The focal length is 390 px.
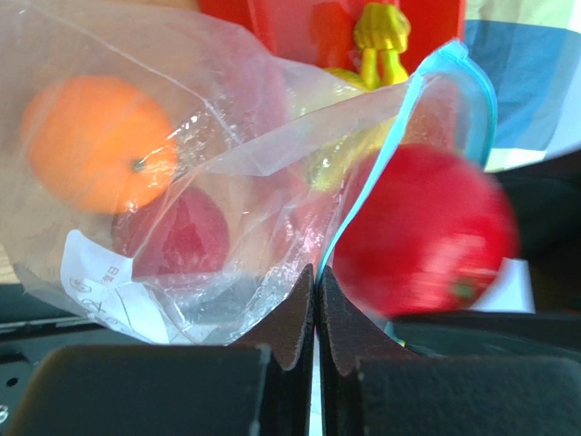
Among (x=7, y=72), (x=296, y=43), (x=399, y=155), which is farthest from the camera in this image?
(x=296, y=43)

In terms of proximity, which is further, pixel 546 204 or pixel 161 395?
pixel 546 204

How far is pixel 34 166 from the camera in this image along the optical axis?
23.8 centimetres

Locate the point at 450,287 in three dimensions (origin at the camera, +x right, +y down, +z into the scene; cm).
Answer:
(6.1, 2.7, 14.6)

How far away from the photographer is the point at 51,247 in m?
0.250

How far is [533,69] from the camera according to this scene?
0.483m

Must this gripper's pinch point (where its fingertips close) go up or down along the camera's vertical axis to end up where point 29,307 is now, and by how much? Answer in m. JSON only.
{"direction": "down", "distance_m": 0.041}

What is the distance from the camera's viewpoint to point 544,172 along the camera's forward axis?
6.88 inches

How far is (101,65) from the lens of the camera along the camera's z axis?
10.08 inches

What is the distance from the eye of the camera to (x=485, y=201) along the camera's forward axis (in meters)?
0.153

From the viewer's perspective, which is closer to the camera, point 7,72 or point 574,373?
point 574,373

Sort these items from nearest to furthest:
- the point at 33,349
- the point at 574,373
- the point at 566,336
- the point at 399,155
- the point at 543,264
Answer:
1. the point at 574,373
2. the point at 566,336
3. the point at 399,155
4. the point at 543,264
5. the point at 33,349

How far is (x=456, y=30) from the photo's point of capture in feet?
1.357

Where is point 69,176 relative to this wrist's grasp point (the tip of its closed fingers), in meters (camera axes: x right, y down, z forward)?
(-0.145, -0.046, 0.100)

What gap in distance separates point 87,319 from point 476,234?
0.283 meters

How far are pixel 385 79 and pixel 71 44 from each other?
27.3 cm

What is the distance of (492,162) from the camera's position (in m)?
0.543

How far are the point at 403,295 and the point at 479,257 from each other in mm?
33

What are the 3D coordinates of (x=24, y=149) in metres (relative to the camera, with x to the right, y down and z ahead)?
(-0.150, -0.039, 0.233)

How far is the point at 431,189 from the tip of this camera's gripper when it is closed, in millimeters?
55

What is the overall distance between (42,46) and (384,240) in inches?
8.87

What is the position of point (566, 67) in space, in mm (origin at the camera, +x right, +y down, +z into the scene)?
(375, -205, 504)

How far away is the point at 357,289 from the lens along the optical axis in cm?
15.7

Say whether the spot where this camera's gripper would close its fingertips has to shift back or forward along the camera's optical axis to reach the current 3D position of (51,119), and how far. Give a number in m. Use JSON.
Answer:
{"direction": "forward", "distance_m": 0.089}

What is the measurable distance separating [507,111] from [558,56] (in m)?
0.092

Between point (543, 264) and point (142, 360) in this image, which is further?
point (543, 264)

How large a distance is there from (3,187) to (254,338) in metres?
0.219
